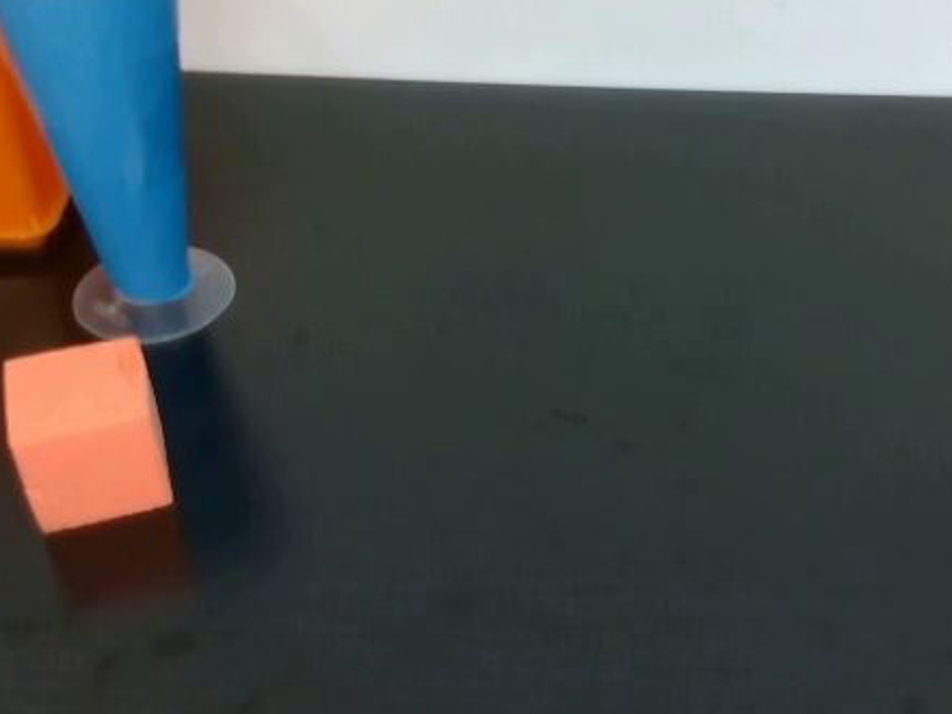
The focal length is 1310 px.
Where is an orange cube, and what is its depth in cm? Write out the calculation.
Pixel: (83, 425)
Edge pixels: (66, 349), (103, 521)
Size in pixels = sqrt((103 - 66)^2 + (521 - 349)^2) = 176 px
True size ≈ 5.1 cm
Distance = focal length * true size / size in pixels = 1310 * 5.1 / 176 = 38.0 cm
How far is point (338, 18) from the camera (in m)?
0.593
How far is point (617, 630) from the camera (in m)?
0.363
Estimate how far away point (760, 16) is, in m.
0.595
